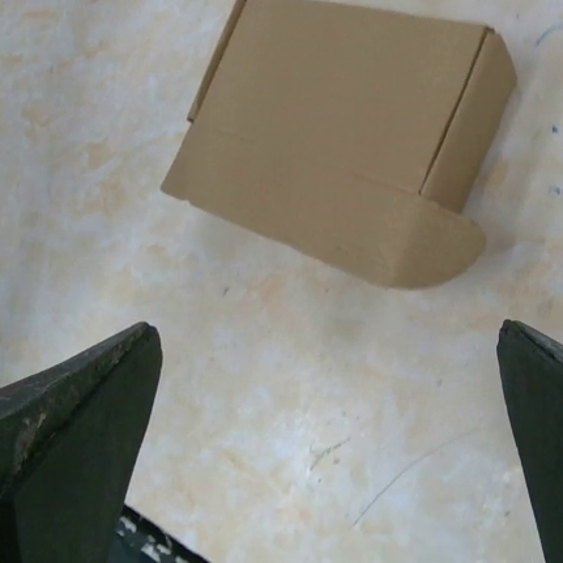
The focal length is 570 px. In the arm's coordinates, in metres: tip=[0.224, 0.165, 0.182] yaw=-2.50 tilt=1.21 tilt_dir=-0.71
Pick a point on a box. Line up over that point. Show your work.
Box: at (349, 105)
Going straight down, the gripper lands at: (495, 372)
Offset right in the picture: about -0.054 m
Offset up in the picture: about 0.139 m
Picture right, in the arm's axes = (cos(yaw), sin(yaw)) = (cos(-2.50), sin(-2.50)) = (-0.801, -0.598)
Picture up, in the arm's axes = (-sin(yaw), cos(yaw)) = (0.598, -0.801)
Move = offset right * picture right + offset up * picture up = -0.054 * (-0.801, -0.598) + 0.139 * (0.598, -0.801) = (0.126, -0.079) m
New position = tip + move = (0.224, 0.165) + (0.126, -0.079) = (0.350, 0.086) m
Length of the move = sqrt(0.126^2 + (-0.079)^2) = 0.149 m
Lined up to begin with (within 0.02 m)? 0.149 >= 0.02, so no
